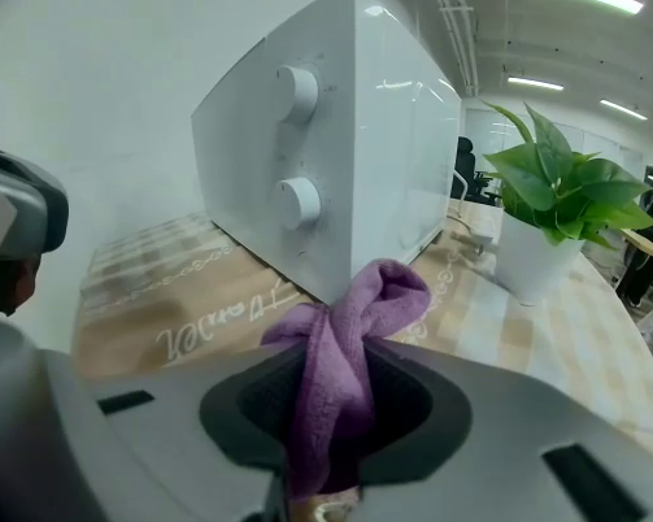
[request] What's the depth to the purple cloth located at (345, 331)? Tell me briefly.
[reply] That's 3.7 inches.
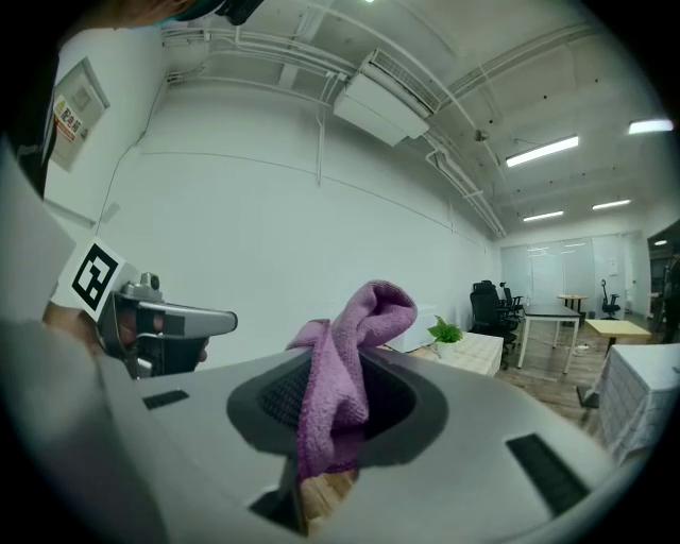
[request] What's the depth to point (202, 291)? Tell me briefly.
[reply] That's 34.7 inches.
